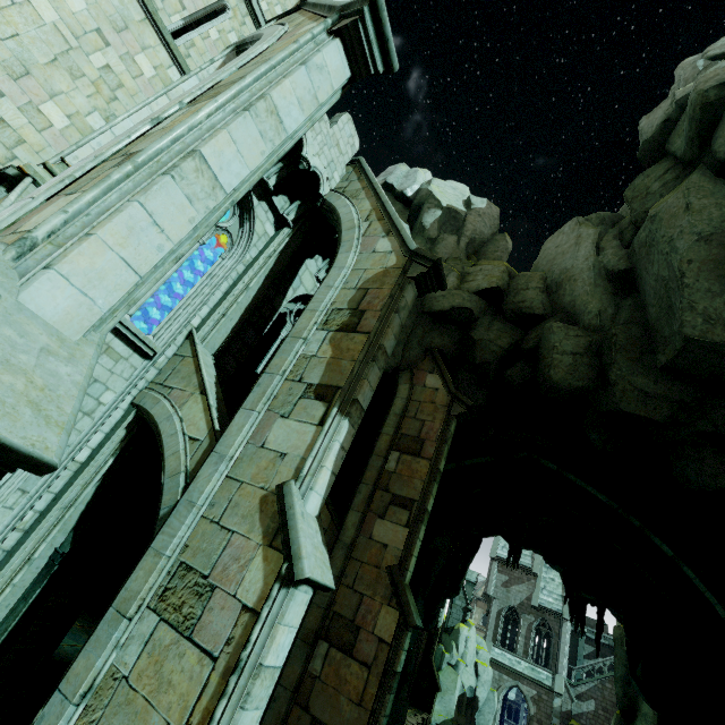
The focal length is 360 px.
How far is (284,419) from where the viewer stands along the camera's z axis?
21.2 ft

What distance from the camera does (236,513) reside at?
5.61 metres

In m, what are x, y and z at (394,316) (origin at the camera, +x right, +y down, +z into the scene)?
(0.66, -0.93, 7.38)

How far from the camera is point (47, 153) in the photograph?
683cm

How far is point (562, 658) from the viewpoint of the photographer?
36.9 metres

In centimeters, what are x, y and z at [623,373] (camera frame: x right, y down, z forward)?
(721, 30, 1001)

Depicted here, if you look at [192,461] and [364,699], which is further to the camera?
[364,699]

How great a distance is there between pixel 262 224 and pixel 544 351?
32.8ft

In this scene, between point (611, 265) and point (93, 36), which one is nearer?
point (93, 36)

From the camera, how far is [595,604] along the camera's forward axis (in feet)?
57.7

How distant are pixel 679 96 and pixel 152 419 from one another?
55.8 feet

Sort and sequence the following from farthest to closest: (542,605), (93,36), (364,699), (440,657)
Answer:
(542,605) > (440,657) > (364,699) > (93,36)

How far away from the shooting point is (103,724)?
439 cm

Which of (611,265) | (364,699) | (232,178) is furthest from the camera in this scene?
(611,265)

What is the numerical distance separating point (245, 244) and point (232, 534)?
8421mm

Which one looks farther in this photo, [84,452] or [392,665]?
[392,665]

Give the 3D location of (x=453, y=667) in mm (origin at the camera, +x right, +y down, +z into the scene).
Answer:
(8592, 28766, 34156)

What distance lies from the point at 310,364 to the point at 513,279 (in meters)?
11.3

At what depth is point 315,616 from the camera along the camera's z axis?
9555 mm

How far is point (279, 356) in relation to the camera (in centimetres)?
753

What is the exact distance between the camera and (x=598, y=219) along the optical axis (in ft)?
47.2

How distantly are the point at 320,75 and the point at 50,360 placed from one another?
15.0 feet

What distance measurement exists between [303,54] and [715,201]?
10.3 meters
